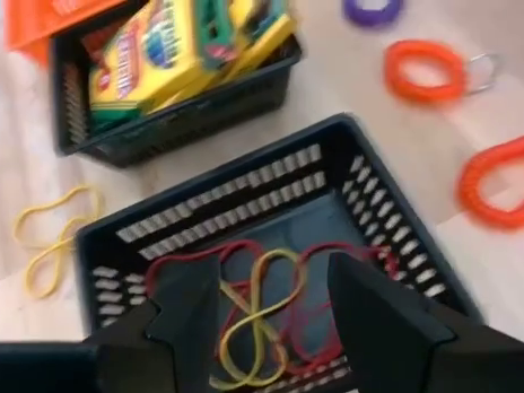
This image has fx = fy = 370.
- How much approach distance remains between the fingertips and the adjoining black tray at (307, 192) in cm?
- approximately 10.6 cm
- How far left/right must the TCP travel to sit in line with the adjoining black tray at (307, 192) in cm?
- 3.0 cm to the right
